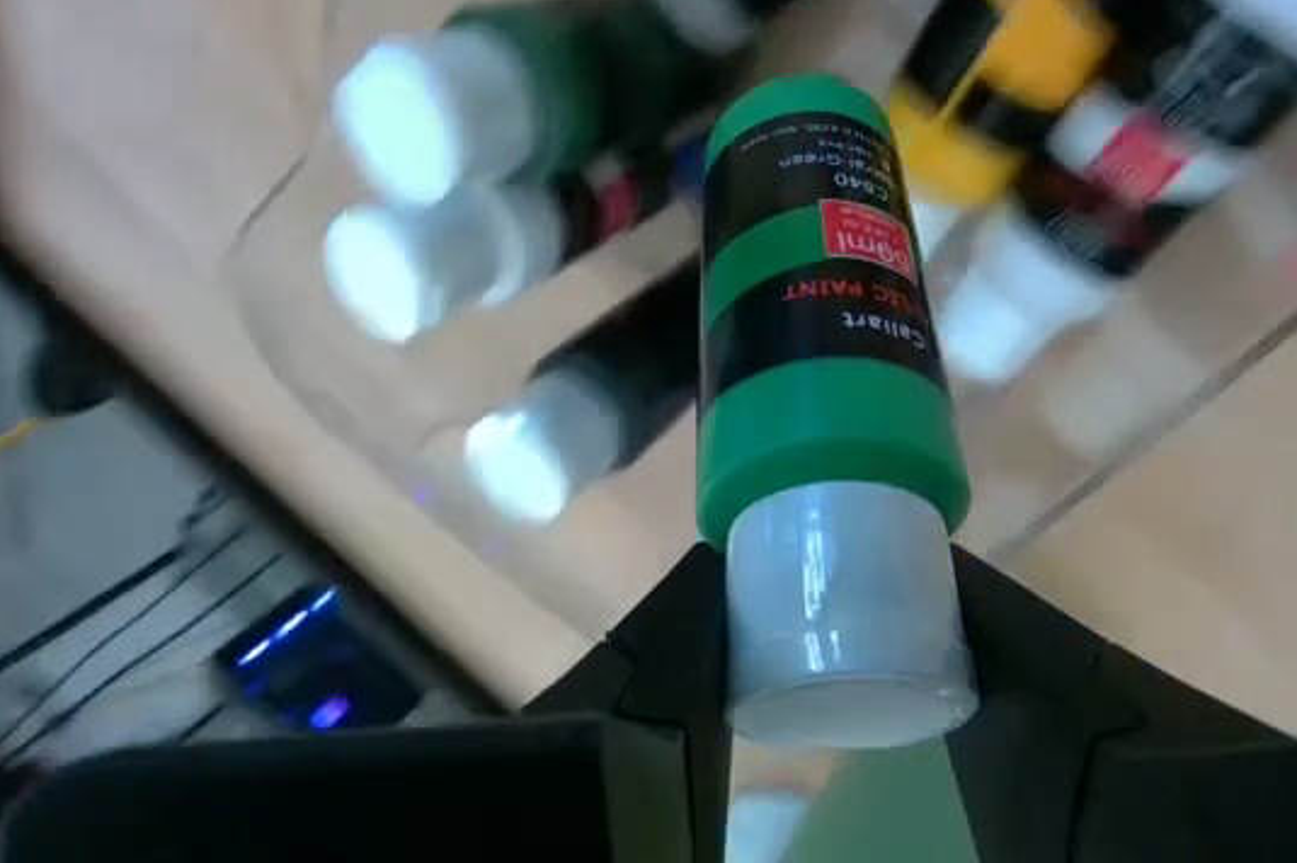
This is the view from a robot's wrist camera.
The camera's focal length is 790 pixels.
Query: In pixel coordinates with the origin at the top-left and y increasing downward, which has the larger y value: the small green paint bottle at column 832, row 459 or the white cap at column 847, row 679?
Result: The white cap
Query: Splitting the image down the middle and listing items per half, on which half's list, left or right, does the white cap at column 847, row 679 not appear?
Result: Left
